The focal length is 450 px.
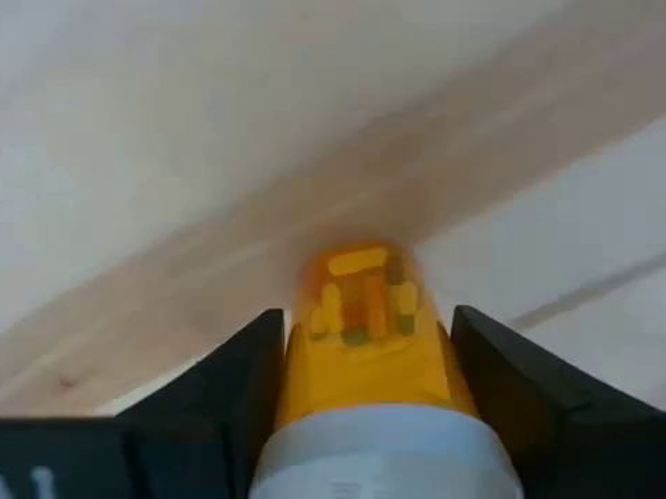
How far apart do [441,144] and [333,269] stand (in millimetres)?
43

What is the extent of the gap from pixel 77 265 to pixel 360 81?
100mm

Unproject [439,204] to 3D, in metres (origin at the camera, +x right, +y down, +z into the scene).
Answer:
(0.029, -0.012, 0.125)

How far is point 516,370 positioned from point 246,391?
1.69 inches

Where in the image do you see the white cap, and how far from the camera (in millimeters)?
[386,455], 61 millimeters

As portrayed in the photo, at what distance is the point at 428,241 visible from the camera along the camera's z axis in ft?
0.429

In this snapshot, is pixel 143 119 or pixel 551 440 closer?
pixel 551 440

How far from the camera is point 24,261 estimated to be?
0.435ft

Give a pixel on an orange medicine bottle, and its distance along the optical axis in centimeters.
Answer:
(358, 312), 9.3 centimeters

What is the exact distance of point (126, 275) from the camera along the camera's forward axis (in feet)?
0.444

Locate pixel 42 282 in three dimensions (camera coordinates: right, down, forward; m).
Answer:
(-0.091, 0.010, 0.136)

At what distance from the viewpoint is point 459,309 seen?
105 millimetres

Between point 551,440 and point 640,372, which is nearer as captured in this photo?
point 551,440

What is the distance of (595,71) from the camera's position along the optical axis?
109 mm

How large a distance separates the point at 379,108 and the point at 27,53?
0.087m

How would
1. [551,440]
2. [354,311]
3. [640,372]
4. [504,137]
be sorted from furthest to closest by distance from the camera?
1. [640,372]
2. [504,137]
3. [354,311]
4. [551,440]

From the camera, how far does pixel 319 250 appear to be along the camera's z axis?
13.2cm

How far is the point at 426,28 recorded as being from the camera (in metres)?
0.104

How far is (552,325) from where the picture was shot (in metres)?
0.145
